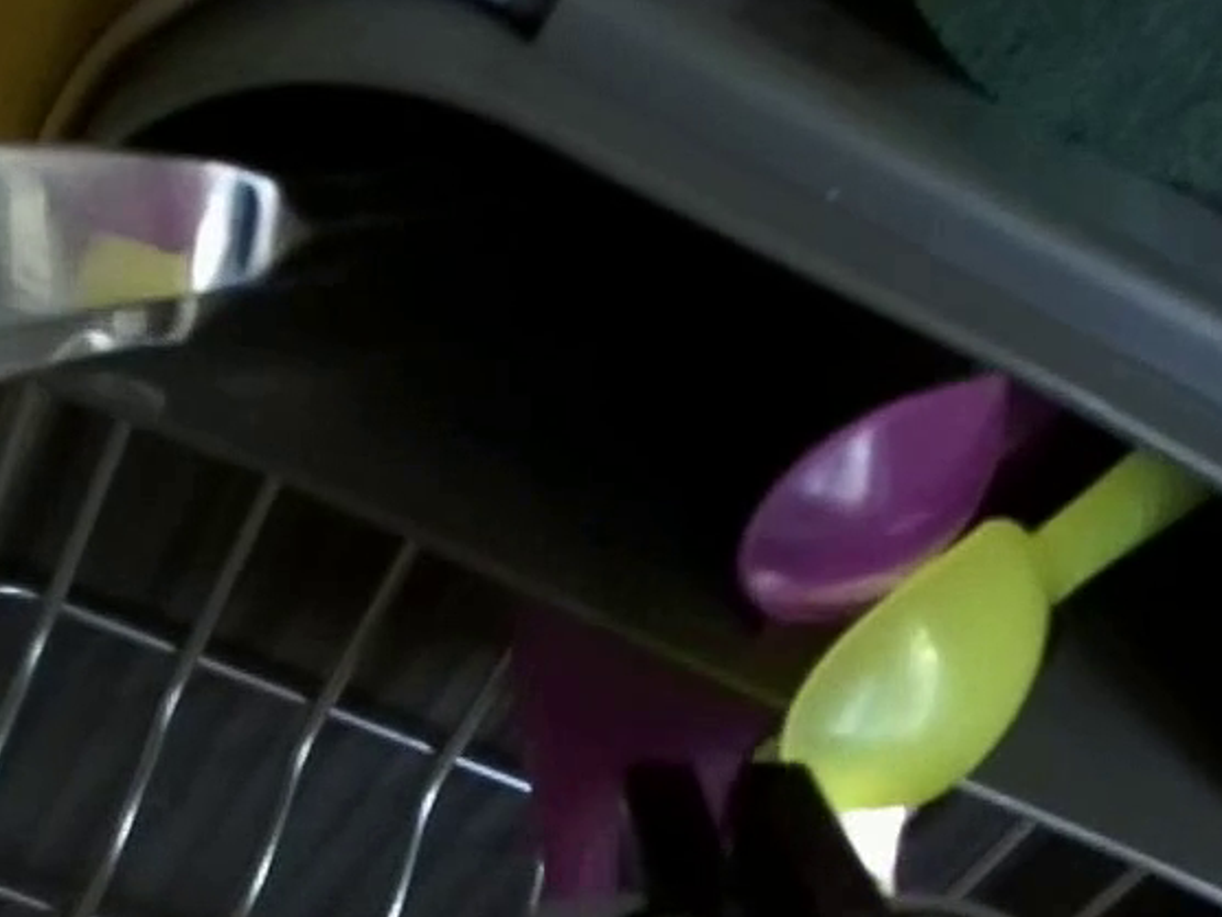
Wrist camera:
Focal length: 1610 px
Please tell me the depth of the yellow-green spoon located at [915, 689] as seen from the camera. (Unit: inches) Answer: It's about 7.2 in away.
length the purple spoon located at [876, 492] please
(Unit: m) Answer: About 0.038 m.
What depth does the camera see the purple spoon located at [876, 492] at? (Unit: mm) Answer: The camera is 181 mm from the purple spoon located at [876, 492].
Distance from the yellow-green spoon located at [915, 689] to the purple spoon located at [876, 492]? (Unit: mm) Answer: About 23 mm.
